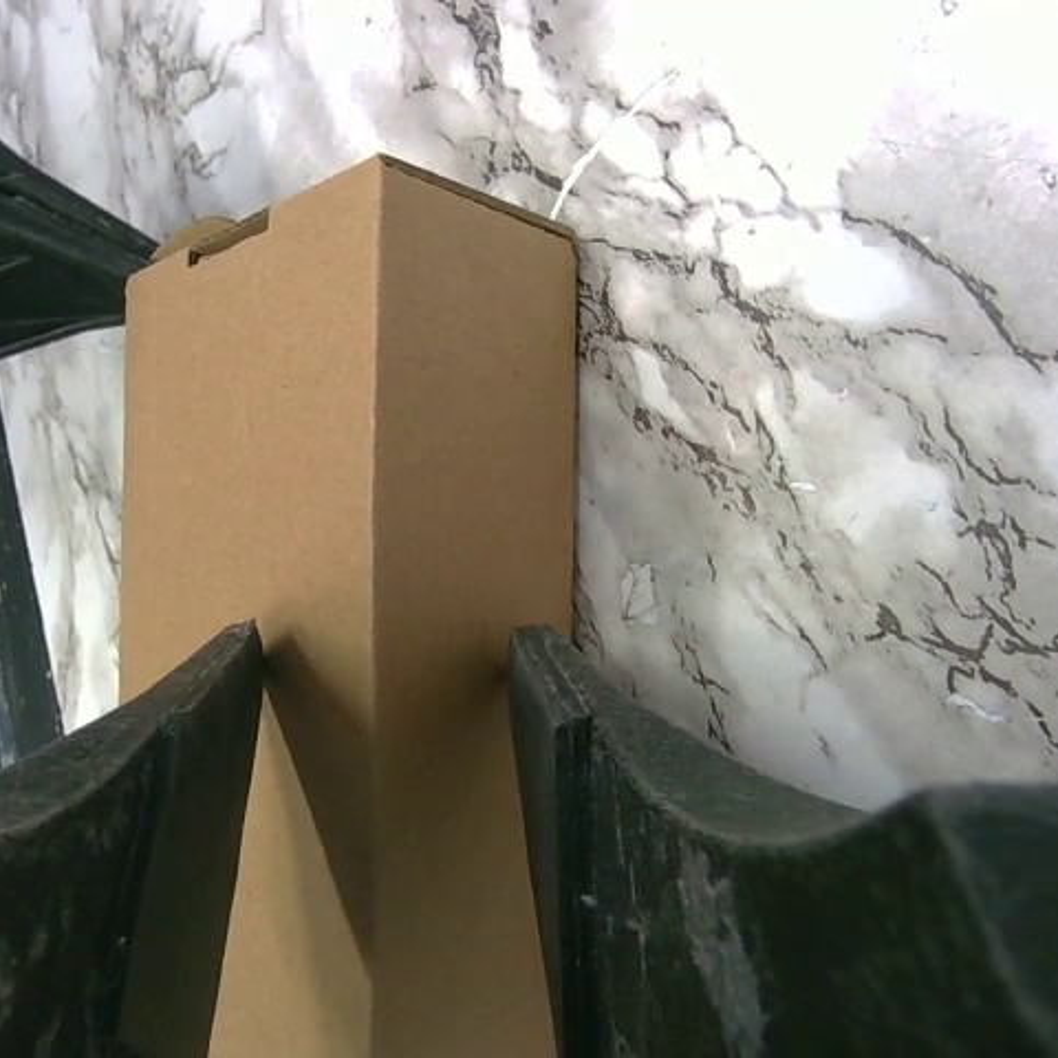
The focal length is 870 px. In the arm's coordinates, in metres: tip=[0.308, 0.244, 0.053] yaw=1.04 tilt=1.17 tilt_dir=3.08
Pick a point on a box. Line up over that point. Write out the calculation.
Box: pixel (355, 375)
Spot straight below the gripper: (385, 639)
Gap right in the picture ≈ 0.009 m (as if seen from straight overhead; perspective puts the point's pixel left of the landing spot)
Gap up in the picture ≈ 0.041 m
Picture right, in the arm's axes = (cos(yaw), sin(yaw)) = (cos(1.04), sin(1.04)) = (0.506, 0.862)
Picture up, in the arm's axes = (-sin(yaw), cos(yaw)) = (-0.862, 0.506)
Move = gap right · picture right + gap up · picture up = 0.009 · (0.506, 0.862) + 0.041 · (-0.862, 0.506) = (-0.031, 0.029) m
Target = tip + move = (0.308, 0.244) + (-0.031, 0.029) = (0.277, 0.273) m
Distance to move = √((-0.031)² + 0.029²) = 0.042 m
Lined up to begin with (within 0.02 m)? 0.042 ≥ 0.02, so no
